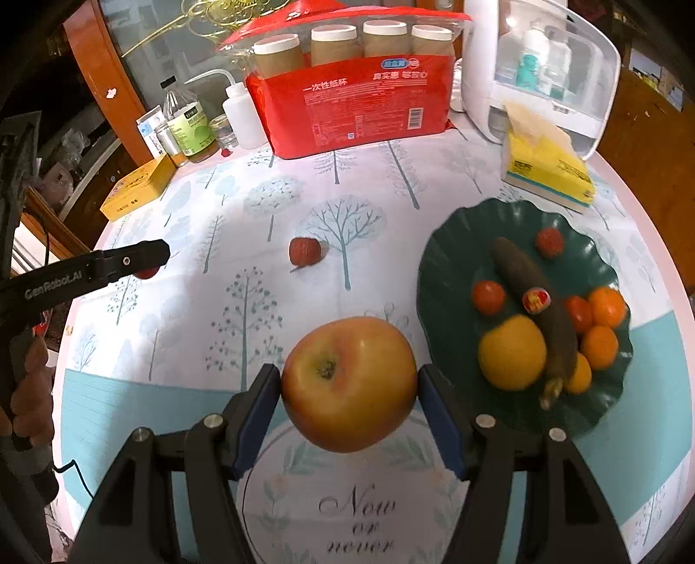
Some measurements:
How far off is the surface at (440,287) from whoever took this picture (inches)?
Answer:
8.4 inches.
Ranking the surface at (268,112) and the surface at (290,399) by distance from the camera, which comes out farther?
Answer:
The surface at (268,112).
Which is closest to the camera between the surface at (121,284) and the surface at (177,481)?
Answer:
The surface at (177,481).
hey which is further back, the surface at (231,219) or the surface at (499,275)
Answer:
The surface at (231,219).
